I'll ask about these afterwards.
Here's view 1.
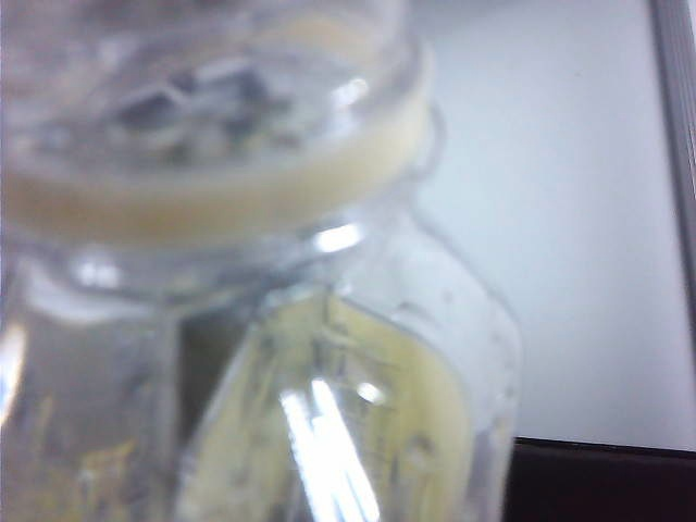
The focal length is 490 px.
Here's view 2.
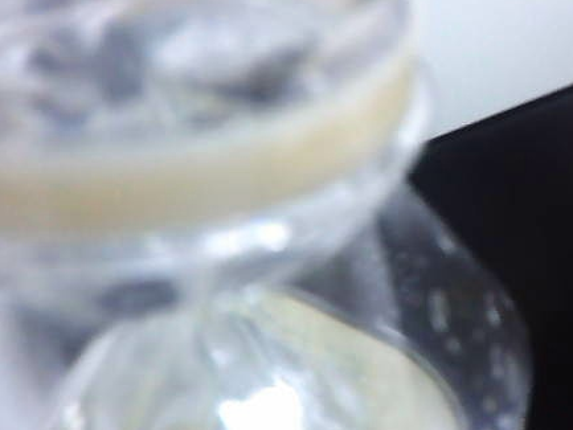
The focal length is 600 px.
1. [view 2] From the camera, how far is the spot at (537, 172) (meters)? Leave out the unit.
0.20
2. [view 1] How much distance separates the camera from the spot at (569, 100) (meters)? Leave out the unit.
0.38
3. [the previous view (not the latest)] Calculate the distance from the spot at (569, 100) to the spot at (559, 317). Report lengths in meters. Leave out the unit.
0.17
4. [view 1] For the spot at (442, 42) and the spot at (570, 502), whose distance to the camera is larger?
spot at (442, 42)
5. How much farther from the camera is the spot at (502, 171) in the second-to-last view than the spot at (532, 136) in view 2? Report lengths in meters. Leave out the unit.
0.16
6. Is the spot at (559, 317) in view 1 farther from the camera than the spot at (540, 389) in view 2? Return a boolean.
true
